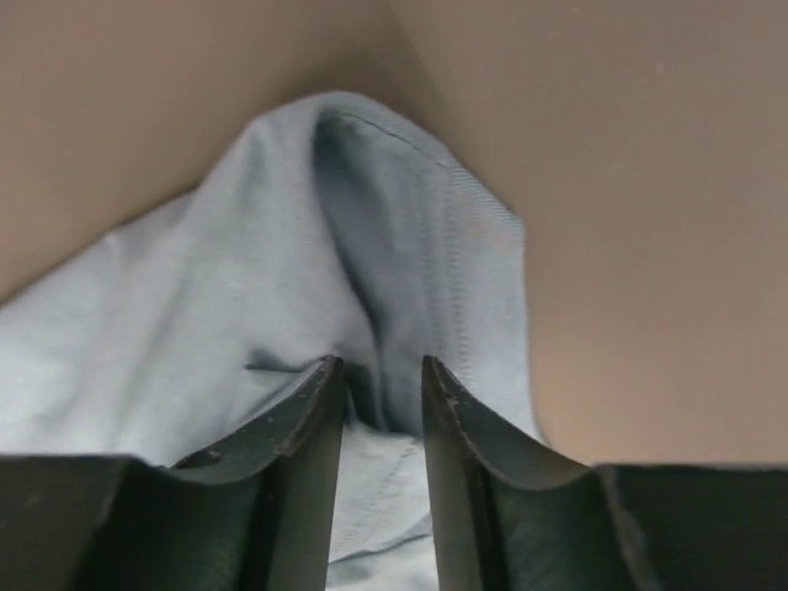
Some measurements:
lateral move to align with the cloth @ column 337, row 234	left by 1.1 cm
